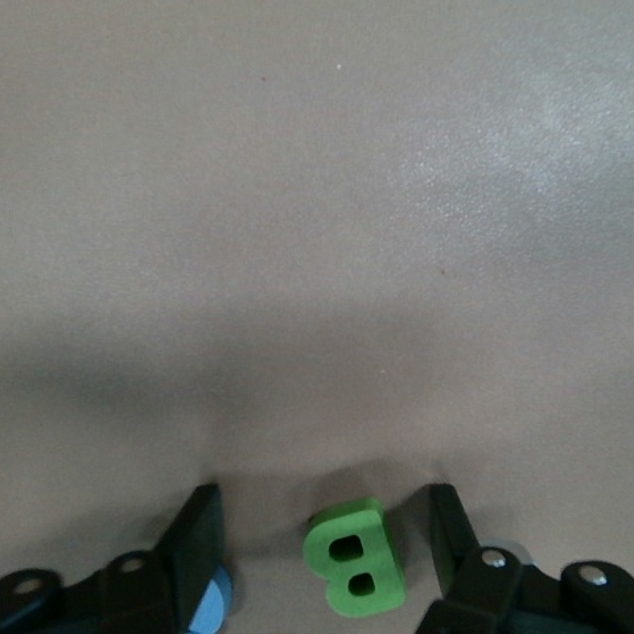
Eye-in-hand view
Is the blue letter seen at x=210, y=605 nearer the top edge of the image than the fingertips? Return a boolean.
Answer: false
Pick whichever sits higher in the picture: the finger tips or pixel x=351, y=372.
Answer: pixel x=351, y=372
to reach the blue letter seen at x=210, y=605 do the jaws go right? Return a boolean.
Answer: false
